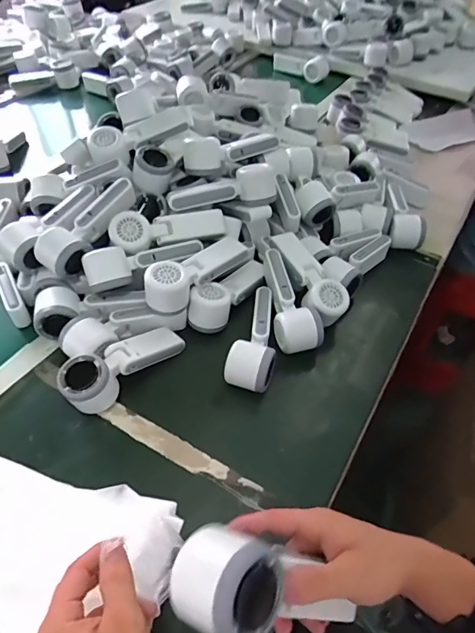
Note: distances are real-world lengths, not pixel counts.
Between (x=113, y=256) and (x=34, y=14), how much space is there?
3.630ft

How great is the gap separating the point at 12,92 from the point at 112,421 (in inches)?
41.09

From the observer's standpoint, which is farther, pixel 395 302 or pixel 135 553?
pixel 395 302

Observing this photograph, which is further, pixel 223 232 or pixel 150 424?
pixel 223 232

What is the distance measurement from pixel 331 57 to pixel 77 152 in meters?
0.879

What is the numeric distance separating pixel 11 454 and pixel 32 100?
1.018m

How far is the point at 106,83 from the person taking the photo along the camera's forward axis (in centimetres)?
113.5

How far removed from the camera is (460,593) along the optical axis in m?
0.333

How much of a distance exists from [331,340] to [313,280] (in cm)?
10.0

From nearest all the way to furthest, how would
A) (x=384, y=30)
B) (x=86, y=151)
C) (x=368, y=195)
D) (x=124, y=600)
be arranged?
(x=124, y=600)
(x=86, y=151)
(x=368, y=195)
(x=384, y=30)

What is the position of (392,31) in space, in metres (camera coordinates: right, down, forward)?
(0.421, -0.771, 1.215)

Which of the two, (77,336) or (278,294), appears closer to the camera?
(77,336)

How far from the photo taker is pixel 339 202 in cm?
75.0

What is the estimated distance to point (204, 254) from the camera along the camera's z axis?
2.090 feet

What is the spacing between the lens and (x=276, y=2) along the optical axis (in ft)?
4.466

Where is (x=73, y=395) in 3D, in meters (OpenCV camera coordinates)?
(-0.186, 0.091, 0.504)

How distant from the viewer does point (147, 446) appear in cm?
51.7

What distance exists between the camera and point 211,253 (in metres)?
0.640

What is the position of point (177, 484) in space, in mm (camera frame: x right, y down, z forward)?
(-67, 189, 489)

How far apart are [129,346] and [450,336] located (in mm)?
1384

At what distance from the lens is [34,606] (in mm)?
360

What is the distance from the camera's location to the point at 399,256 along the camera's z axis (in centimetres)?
76.7

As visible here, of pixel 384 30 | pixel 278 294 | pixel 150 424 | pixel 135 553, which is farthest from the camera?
pixel 384 30
